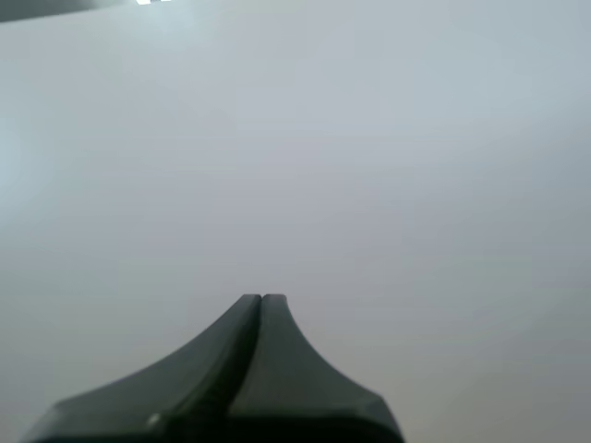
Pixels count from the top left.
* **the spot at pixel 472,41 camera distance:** 0.48 m
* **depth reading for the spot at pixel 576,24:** 0.47 m
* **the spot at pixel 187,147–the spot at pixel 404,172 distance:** 0.30 m
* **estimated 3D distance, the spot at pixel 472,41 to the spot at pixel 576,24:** 0.13 m
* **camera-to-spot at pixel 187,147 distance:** 0.51 m
